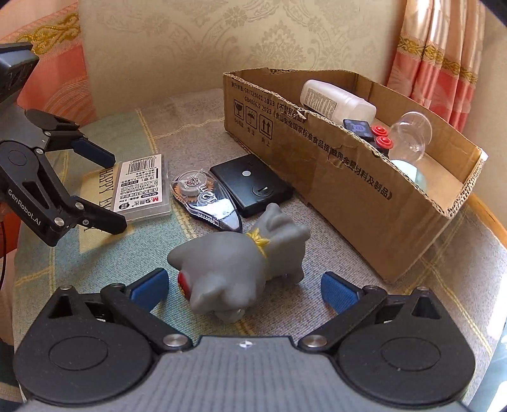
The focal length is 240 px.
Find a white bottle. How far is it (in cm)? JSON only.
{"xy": [332, 98], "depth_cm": 24.0}
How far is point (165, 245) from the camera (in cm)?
17.1
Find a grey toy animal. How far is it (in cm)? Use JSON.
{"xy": [234, 263], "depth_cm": 10.8}
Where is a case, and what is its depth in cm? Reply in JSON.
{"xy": [144, 187], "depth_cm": 19.8}
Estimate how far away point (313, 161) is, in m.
0.17
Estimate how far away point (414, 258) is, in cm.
11.6
